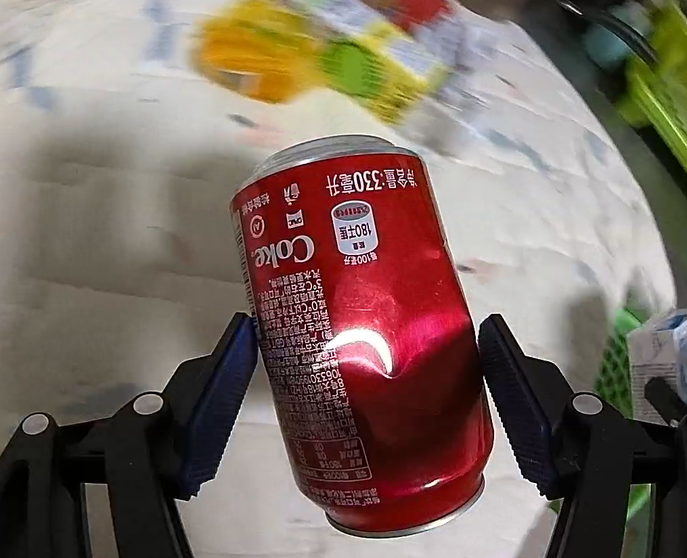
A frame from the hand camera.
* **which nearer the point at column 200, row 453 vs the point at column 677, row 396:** The point at column 200, row 453.
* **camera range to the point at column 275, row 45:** 9 in.
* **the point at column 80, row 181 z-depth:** 8 in.
